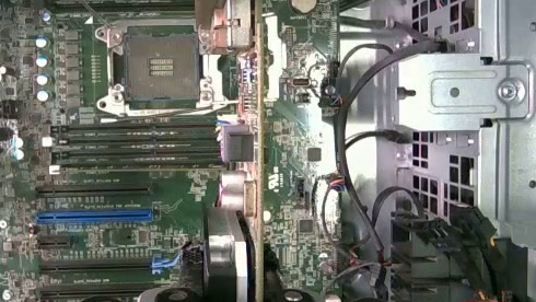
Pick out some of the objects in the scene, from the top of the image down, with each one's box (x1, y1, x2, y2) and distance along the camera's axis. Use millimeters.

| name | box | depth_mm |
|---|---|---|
| black cable | [346, 129, 410, 150] | 359 |
| black memory slot | [58, 132, 217, 147] | 337 |
| black memory slot | [55, 141, 219, 159] | 341 |
| black memory slot | [35, 184, 152, 199] | 337 |
| black cable | [372, 186, 427, 226] | 331 |
| blue expansion slot | [36, 209, 153, 224] | 337 |
| black memory slot | [39, 257, 151, 274] | 344 |
| black memory slot | [39, 282, 160, 300] | 345 |

